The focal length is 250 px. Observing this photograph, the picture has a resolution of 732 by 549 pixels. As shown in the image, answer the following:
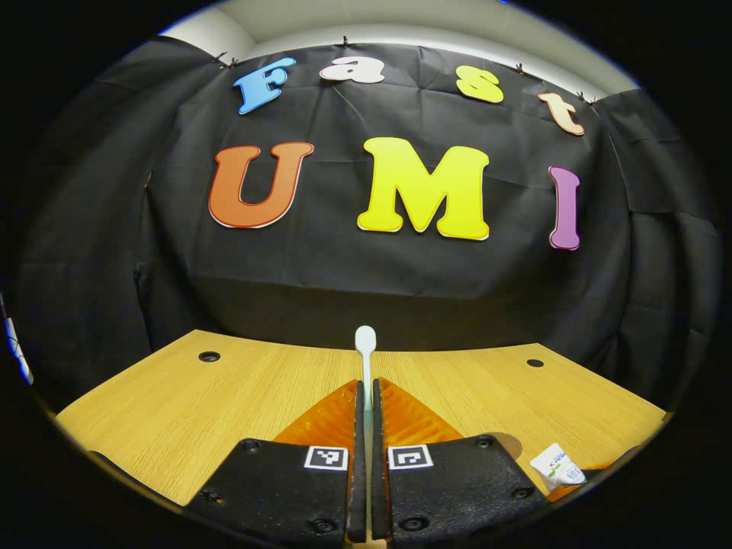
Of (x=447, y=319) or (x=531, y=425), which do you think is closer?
(x=531, y=425)

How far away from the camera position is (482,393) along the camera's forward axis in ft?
1.265

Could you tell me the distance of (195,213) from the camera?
545mm

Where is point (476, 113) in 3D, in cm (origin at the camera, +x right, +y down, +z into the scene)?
(35.0, -59.3, 55.7)

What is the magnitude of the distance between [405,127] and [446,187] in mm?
230

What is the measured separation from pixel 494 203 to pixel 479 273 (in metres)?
0.224

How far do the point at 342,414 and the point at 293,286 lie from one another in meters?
0.493

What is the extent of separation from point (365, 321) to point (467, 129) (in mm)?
693

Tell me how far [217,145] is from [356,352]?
79.0 centimetres

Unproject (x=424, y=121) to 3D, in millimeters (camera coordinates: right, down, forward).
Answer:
(164, -501, 557)

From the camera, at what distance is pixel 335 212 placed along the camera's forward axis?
0.570 meters

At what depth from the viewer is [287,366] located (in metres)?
0.459

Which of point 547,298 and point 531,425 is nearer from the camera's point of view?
point 531,425

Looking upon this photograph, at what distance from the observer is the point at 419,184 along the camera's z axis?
57.2 cm

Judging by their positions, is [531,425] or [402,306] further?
[402,306]

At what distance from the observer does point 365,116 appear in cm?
55.3

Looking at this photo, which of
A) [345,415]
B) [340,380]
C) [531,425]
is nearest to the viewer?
[345,415]

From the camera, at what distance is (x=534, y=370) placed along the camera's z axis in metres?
0.458

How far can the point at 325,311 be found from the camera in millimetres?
572

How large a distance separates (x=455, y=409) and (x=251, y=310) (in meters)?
0.529

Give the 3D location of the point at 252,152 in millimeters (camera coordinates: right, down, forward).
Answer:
(-317, -387, 548)

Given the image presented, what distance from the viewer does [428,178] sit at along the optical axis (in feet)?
1.873

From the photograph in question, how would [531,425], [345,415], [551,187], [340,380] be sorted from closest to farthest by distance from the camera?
1. [345,415]
2. [531,425]
3. [340,380]
4. [551,187]
